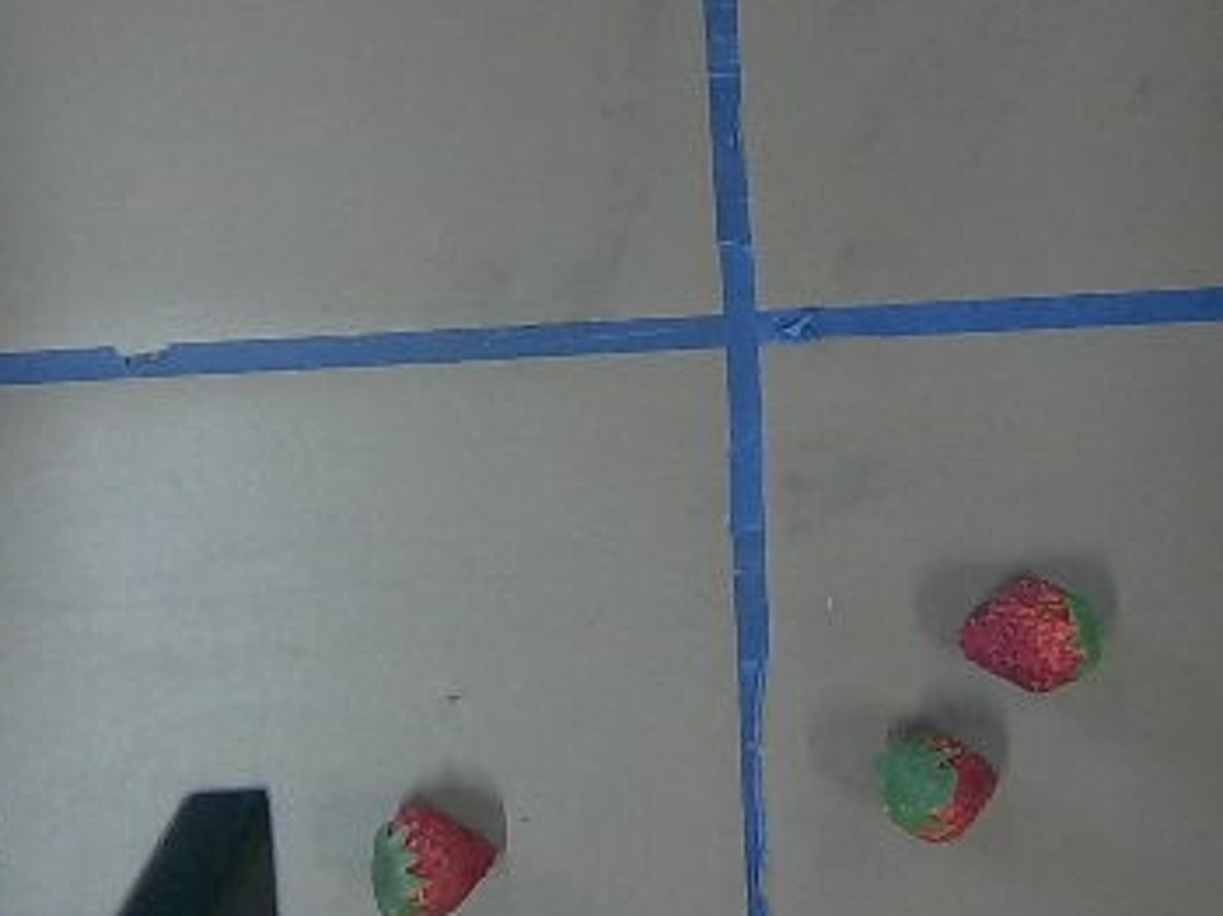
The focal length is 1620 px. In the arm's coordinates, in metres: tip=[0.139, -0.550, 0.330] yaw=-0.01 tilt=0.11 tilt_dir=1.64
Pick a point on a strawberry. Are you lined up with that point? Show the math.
Strawberry: at (431, 861)
Going straight down, the gripper lands at: (698, 437)
Error right in the picture ≈ -0.081 m
Error up in the picture ≈ -0.122 m
Picture right, in the arm's axes = (cos(yaw), sin(yaw)) = (cos(-0.01), sin(-0.01)) = (1.000, -0.010)
Picture up, in the arm's axes = (-sin(yaw), cos(yaw)) = (0.010, 1.000)
Move = error right × picture right + error up × picture up = -0.081 × (1.000, -0.010) + (-0.122) × (0.010, 1.000) = (-0.082, -0.121) m
Target = tip + move = (0.139, -0.550) + (-0.082, -0.121) = (0.057, -0.671) m
Distance to move = √((-0.082)² + (-0.121)²) = 0.146 m
Lined up (within 0.02 m)? 0.146 ≥ 0.02, so no
